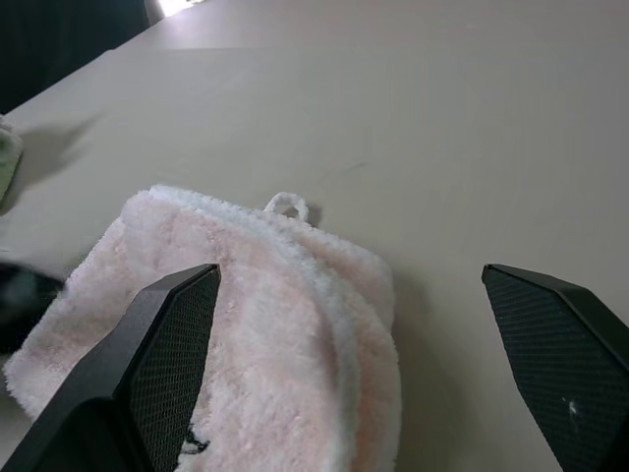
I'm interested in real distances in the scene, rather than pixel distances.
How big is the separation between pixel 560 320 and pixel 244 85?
0.36m

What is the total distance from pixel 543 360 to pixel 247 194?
19.6cm

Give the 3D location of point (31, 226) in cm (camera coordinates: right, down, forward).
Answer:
(-21.5, -0.7, 29.7)

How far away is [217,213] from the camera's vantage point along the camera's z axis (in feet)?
0.51

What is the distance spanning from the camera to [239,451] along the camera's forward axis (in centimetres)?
12.7

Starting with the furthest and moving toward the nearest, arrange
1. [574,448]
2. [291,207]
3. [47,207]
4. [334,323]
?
[47,207], [291,207], [334,323], [574,448]

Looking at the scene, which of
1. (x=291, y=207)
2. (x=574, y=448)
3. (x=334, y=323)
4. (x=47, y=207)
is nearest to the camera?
(x=574, y=448)

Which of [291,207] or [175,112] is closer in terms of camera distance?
[291,207]

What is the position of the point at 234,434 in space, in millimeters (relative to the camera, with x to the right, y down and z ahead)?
(-26, 68, 131)

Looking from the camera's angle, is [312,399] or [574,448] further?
[312,399]

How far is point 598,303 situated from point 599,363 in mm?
13

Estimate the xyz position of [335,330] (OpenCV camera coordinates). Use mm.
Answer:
(8, 29, 118)

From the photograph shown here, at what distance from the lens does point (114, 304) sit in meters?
0.18

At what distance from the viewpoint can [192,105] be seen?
37.4 cm

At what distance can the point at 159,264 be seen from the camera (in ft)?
0.57

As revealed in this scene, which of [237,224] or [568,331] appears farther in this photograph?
[237,224]

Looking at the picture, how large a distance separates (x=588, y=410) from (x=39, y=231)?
33.6 cm

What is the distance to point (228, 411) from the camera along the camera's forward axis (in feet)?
0.45

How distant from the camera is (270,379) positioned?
0.13 meters

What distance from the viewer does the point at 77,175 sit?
1.112 feet

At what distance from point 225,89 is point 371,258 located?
11.18 inches

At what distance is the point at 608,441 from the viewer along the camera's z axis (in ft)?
0.20

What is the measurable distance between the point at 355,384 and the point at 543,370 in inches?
2.05
